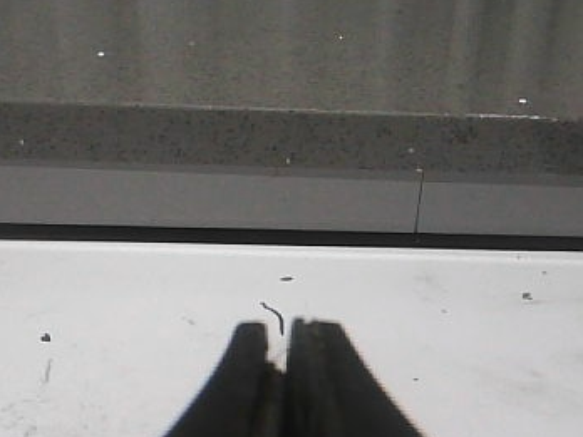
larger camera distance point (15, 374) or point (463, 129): Point (463, 129).
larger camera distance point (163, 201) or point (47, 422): Point (163, 201).
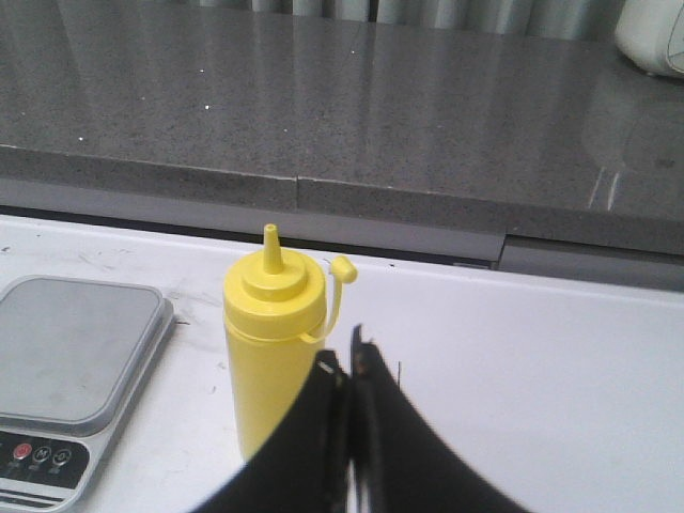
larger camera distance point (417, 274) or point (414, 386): Point (417, 274).
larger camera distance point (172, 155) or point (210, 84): Point (210, 84).
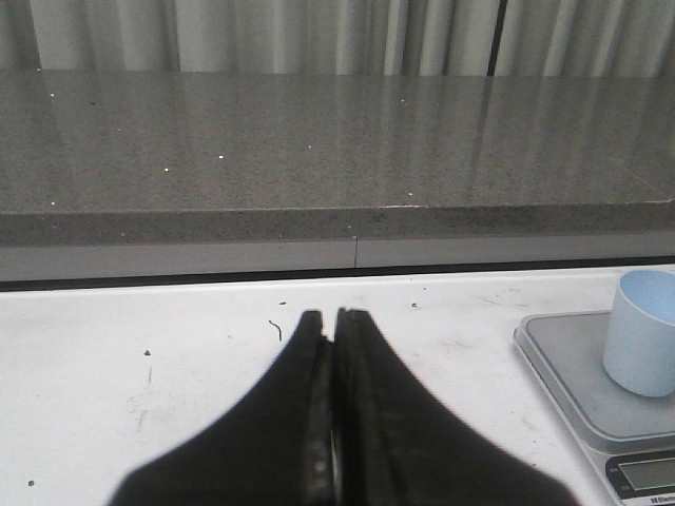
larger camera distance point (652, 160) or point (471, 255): Point (652, 160).
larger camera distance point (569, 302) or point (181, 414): Point (569, 302).
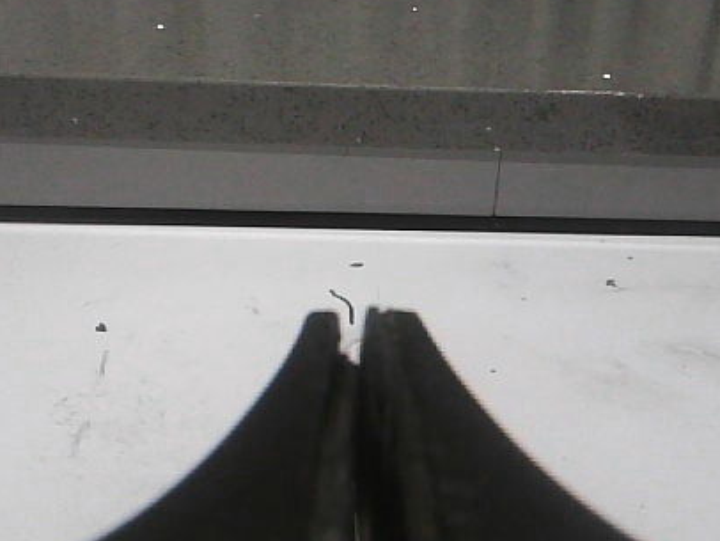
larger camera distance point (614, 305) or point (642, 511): Point (614, 305).
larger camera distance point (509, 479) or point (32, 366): Point (32, 366).
